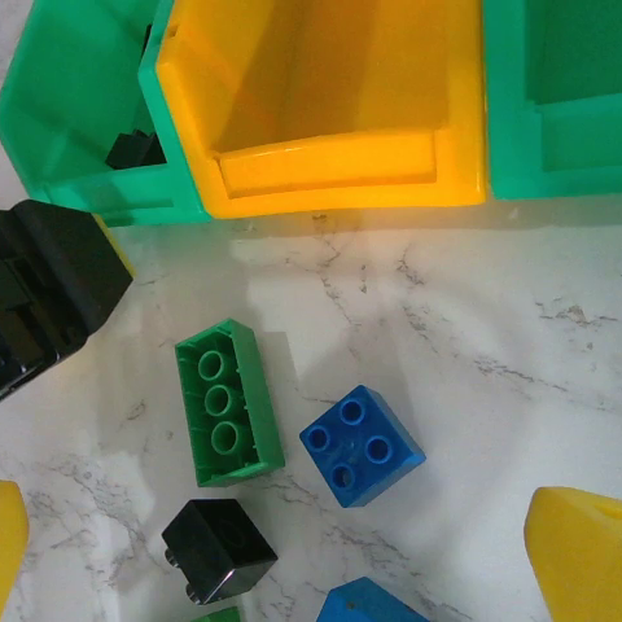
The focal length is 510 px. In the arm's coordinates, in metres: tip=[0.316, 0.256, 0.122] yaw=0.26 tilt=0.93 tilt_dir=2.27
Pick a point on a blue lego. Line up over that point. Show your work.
Blue lego: pixel (358, 443)
Spot straight below the gripper: (429, 516)
Offset right in the picture ≈ -0.016 m
Offset up in the picture ≈ 0.024 m
Picture right, in the arm's axes = (cos(yaw), sin(yaw)) = (cos(0.26), sin(0.26)) = (0.966, 0.257)
Picture up, in the arm's axes = (-sin(yaw), cos(yaw)) = (-0.257, 0.966)
Move = offset right * picture right + offset up * picture up = -0.016 * (0.966, 0.257) + 0.024 * (-0.257, 0.966) = (-0.022, 0.019) m
Target = tip + move = (0.316, 0.256) + (-0.022, 0.019) = (0.294, 0.275) m
Length of the move = sqrt((-0.022)^2 + 0.019^2) = 0.029 m
Lined up to begin with (within 0.02 m)? 0.029 >= 0.02, so no
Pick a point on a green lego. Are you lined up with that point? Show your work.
Green lego: pixel (231, 421)
Spot straight below the gripper: (429, 516)
Offset right in the picture ≈ -0.069 m
Offset up in the picture ≈ 0.035 m
Picture right, in the arm's axes = (cos(yaw), sin(yaw)) = (cos(0.26), sin(0.26)) = (0.966, 0.257)
Picture up, in the arm's axes = (-sin(yaw), cos(yaw)) = (-0.257, 0.966)
Move = offset right * picture right + offset up * picture up = -0.069 * (0.966, 0.257) + 0.035 * (-0.257, 0.966) = (-0.076, 0.016) m
Target = tip + move = (0.316, 0.256) + (-0.076, 0.016) = (0.240, 0.272) m
Length of the move = sqrt((-0.076)^2 + 0.016^2) = 0.078 m
Lined up (within 0.02 m)? 0.078 >= 0.02, so no
